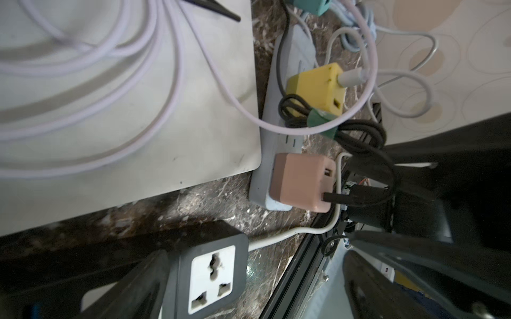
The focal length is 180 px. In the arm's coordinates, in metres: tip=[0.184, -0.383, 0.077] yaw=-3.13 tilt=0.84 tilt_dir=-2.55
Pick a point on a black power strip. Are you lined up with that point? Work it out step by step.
Black power strip: pixel (213, 271)
Going straight down, the gripper lands at: (210, 232)
Gap right in the picture ≈ -0.001 m
Gap up in the picture ≈ -0.024 m
Picture right, in the arm's axes = (cos(yaw), sin(yaw)) = (cos(-3.13), sin(-3.13)) = (-1.000, -0.012)
Picture up, in the arm's axes = (-sin(yaw), cos(yaw)) = (0.012, -1.000)
Move = gap right × picture right + gap up × picture up = -0.001 × (-1.000, -0.012) + (-0.024) × (0.012, -1.000) = (0.001, 0.024) m
Goal = tip + move = (0.184, -0.383) + (0.001, 0.024) = (0.185, -0.359) m
Distance to move = √(0.001² + 0.024²) = 0.024 m
Lined up (within 0.02 m)? 0.024 ≥ 0.02, so no
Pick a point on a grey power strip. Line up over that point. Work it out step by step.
Grey power strip: pixel (270, 154)
Going straight down, the gripper lands at: (210, 232)
Gap right in the picture ≈ 0.069 m
Gap up in the picture ≈ 0.050 m
Picture right, in the arm's axes = (cos(yaw), sin(yaw)) = (cos(-3.13), sin(-3.13)) = (-1.000, -0.012)
Picture up, in the arm's axes = (-sin(yaw), cos(yaw)) = (0.012, -1.000)
Move = gap right × picture right + gap up × picture up = 0.069 × (-1.000, -0.012) + 0.050 × (0.012, -1.000) = (-0.068, -0.051) m
Goal = tip + move = (0.184, -0.383) + (-0.068, -0.051) = (0.116, -0.434) m
Distance to move = √((-0.068)² + (-0.051)²) = 0.085 m
Lined up already (within 0.02 m)? 0.085 ≥ 0.02, so no
